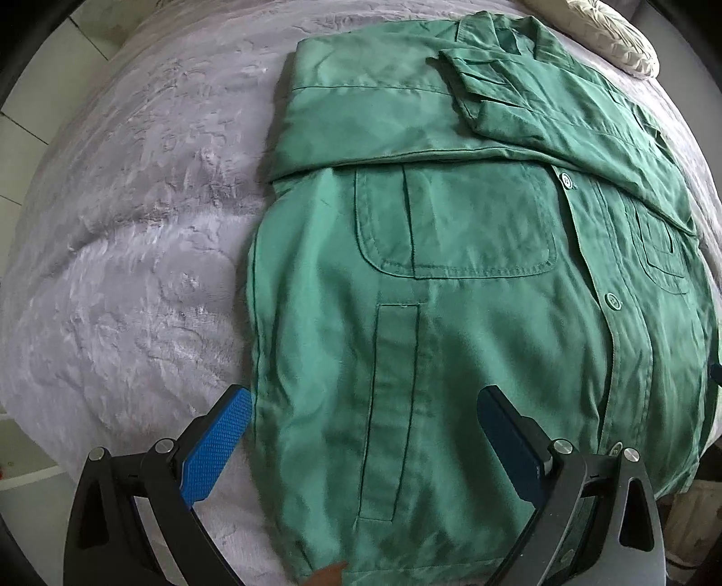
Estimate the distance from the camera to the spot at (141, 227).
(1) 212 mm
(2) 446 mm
1
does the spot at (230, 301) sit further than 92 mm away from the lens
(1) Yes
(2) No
1
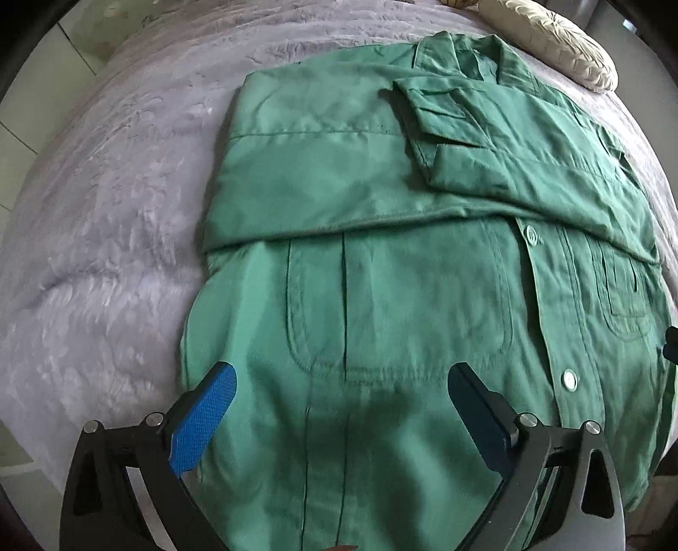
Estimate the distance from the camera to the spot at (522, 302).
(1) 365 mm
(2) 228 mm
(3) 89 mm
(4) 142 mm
4
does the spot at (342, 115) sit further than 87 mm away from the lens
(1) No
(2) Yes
2
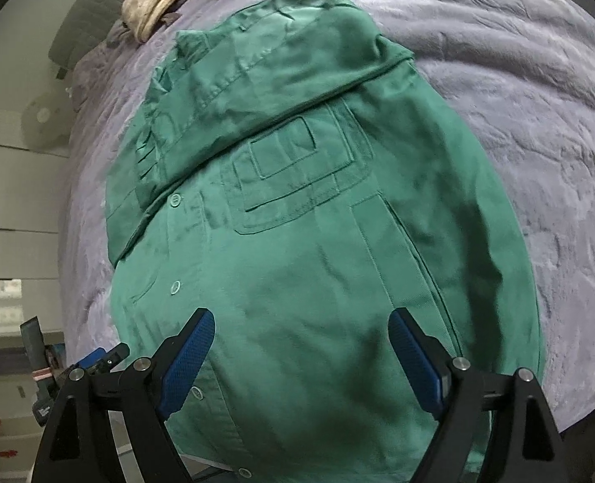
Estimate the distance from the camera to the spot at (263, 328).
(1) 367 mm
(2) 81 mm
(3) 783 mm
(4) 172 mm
4
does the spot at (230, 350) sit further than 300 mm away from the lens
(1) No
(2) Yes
1
